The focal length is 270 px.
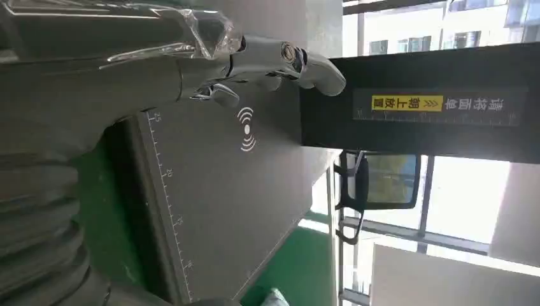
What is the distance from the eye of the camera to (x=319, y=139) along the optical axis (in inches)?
17.84

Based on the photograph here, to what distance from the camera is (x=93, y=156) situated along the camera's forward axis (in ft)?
0.699

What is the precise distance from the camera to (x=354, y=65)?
38.7 centimetres
